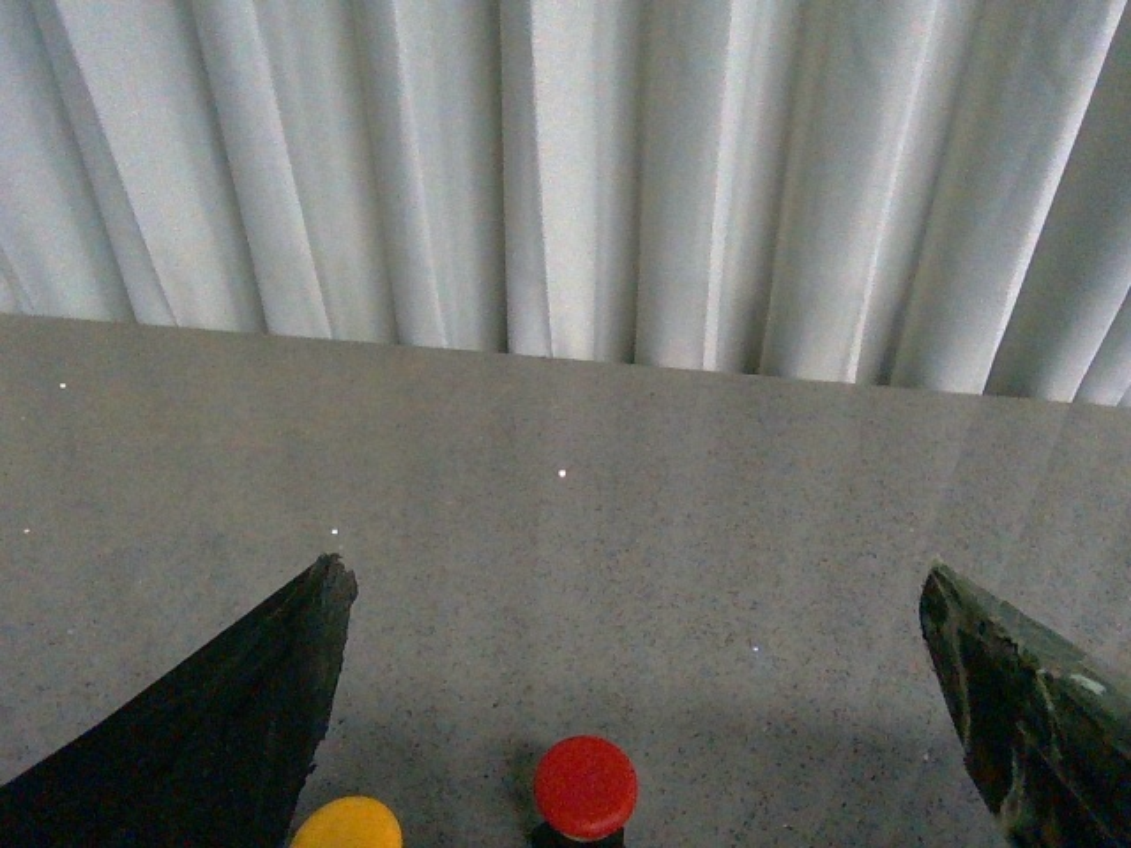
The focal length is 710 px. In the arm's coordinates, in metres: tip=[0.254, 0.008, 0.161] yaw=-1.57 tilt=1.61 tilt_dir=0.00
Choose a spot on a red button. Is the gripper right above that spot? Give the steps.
Red button: at (584, 787)
Where the gripper would land: below the image
Gap right in the image ≈ 0.003 m
Gap up in the image ≈ 0.082 m
Image right, in the arm's axes = (cos(yaw), sin(yaw)) = (cos(-1.57), sin(-1.57)) = (0.001, -1.000)
Image up, in the arm's axes = (-sin(yaw), cos(yaw)) = (1.000, 0.001)
Move = gap right × image right + gap up × image up = 0.003 × (0.001, -1.000) + 0.082 × (1.000, 0.001) = (0.082, -0.003) m
Goal = tip + move = (0.254, 0.008) + (0.082, -0.003) = (0.336, 0.005) m
Distance to move = √(0.082² + (-0.003)²) = 0.082 m
Lined up (within 0.02 m)? 0.082 ≥ 0.02, so no
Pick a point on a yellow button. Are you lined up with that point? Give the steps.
Yellow button: at (347, 824)
Where the gripper would land: below the image
Gap right in the image ≈ -0.079 m
Gap up in the image ≈ 0.071 m
Image right, in the arm's axes = (cos(yaw), sin(yaw)) = (cos(-1.57), sin(-1.57)) = (0.001, -1.000)
Image up, in the arm's axes = (-sin(yaw), cos(yaw)) = (1.000, 0.001)
Move = gap right × image right + gap up × image up = -0.079 × (0.001, -1.000) + 0.071 × (1.000, 0.001) = (0.071, 0.079) m
Goal = tip + move = (0.254, 0.008) + (0.071, 0.079) = (0.325, 0.087) m
Distance to move = √(0.071² + 0.079²) = 0.106 m
Lined up (within 0.02 m)? 0.106 ≥ 0.02, so no
